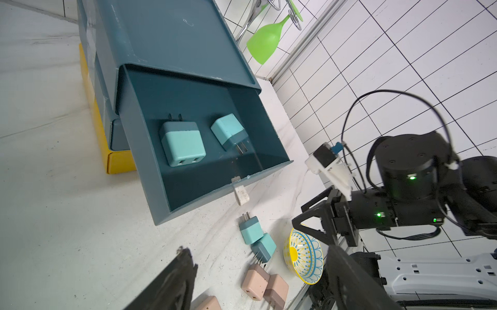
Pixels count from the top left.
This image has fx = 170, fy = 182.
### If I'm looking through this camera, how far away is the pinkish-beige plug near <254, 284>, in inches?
13.2 inches.

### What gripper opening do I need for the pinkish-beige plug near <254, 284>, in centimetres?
4.6 centimetres.

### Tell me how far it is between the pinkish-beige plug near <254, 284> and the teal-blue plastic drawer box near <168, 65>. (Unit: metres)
0.368 metres.

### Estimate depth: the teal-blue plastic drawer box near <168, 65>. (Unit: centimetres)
17.5 centimetres.

